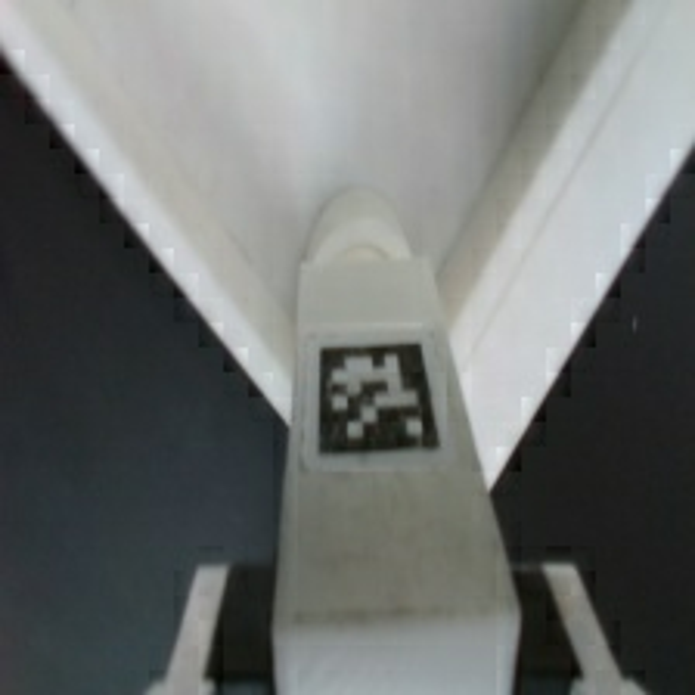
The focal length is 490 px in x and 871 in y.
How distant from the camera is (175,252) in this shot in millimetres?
125

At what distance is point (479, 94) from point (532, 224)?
32 millimetres

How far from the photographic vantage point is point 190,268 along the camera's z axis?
4.96 inches

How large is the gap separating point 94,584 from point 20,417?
0.04 m

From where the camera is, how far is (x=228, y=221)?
0.15 metres

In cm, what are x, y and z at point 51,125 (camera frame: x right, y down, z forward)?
(-8.9, -3.6, 14.5)

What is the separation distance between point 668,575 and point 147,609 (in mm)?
192

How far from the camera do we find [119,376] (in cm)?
16.0

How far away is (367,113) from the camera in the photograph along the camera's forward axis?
5.78 inches

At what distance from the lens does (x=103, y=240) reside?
15.1 centimetres

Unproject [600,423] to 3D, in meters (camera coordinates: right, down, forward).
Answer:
(0.086, 0.016, 0.171)

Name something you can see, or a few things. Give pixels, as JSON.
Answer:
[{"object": "tagged leg", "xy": [380, 404]}]

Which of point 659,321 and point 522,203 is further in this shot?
point 659,321

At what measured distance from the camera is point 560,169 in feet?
0.41

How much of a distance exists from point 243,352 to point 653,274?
0.13 metres

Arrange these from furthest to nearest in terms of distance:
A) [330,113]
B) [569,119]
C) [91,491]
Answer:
[91,491] > [330,113] > [569,119]

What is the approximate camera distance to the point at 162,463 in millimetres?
166

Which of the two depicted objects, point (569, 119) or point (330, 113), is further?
point (330, 113)
